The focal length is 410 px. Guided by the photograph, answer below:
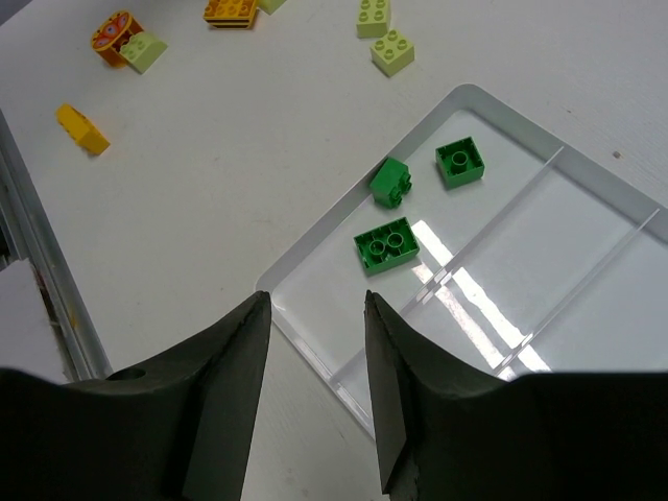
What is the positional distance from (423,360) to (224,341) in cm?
4.5

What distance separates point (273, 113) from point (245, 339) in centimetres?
37.7

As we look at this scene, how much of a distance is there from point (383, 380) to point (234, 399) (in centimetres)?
3.6

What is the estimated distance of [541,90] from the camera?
37.3 centimetres

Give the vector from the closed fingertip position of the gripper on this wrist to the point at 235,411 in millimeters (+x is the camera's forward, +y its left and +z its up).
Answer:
(-52, 17, -20)

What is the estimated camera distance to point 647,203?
0.297 metres

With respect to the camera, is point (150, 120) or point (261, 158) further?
point (150, 120)

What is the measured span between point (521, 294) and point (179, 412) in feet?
1.035

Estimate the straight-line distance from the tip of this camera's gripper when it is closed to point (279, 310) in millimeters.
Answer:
228

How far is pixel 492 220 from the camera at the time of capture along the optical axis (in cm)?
34.3

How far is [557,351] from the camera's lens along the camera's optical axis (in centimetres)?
30.8

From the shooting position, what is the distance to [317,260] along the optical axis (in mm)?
375

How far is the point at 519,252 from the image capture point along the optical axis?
0.335 meters

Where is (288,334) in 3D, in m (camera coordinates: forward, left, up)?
(0.354, 0.039, -0.067)

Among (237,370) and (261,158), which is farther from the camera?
(261,158)

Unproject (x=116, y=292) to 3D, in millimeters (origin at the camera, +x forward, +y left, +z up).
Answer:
(420, 225, -37)

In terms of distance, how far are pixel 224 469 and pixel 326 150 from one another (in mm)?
355

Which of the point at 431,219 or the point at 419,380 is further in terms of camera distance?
the point at 431,219

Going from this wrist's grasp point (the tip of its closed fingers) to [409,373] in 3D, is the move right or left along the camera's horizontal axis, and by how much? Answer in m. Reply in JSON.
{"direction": "right", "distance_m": 0.021}

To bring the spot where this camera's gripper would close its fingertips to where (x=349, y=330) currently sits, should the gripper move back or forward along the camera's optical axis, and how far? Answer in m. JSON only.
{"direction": "forward", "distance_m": 0.201}

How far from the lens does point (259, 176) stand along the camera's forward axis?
41.9 cm

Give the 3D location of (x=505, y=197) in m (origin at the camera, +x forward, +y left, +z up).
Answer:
(0.350, -0.147, 0.051)

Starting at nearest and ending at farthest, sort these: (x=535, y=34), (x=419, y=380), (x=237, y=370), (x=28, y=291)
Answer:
(x=419, y=380)
(x=237, y=370)
(x=535, y=34)
(x=28, y=291)

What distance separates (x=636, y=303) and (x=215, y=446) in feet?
1.102

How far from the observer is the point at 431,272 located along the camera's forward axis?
34.8 centimetres

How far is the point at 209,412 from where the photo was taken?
7.7cm

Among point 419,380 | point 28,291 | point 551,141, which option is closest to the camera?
point 419,380
